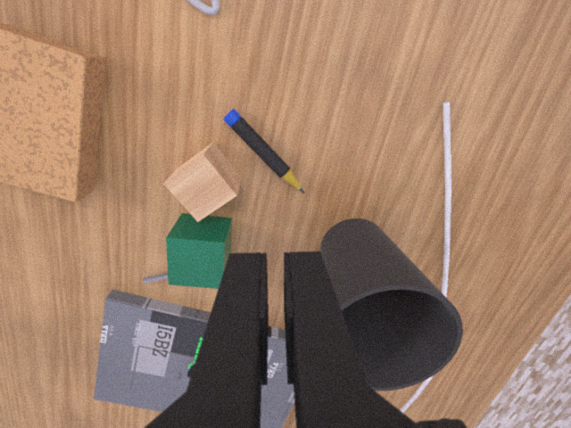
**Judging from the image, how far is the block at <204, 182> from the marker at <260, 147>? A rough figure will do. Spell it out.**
Five centimetres

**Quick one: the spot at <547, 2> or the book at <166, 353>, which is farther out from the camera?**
The book at <166, 353>

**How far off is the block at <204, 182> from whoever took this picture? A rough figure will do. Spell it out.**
Twenty-three centimetres

